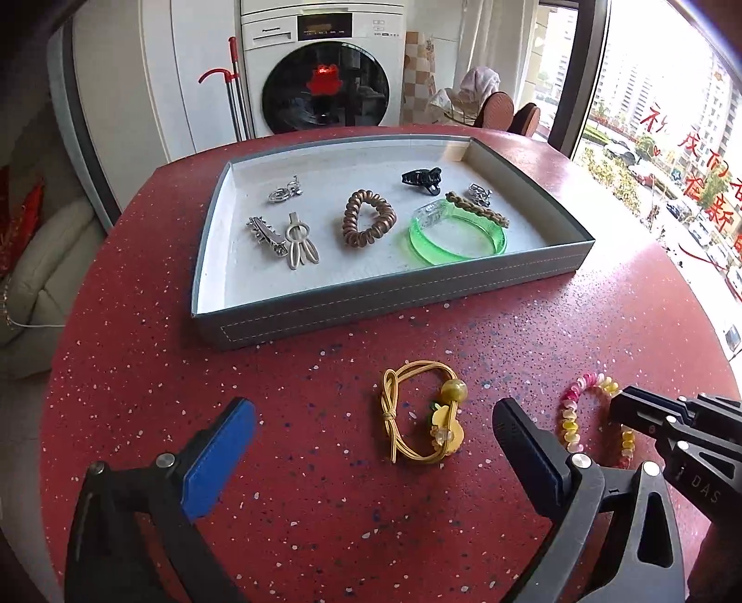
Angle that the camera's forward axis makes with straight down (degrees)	39°
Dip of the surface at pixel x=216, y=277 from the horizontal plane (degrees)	83°
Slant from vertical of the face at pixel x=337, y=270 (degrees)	88°
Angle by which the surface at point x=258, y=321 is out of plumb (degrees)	1°
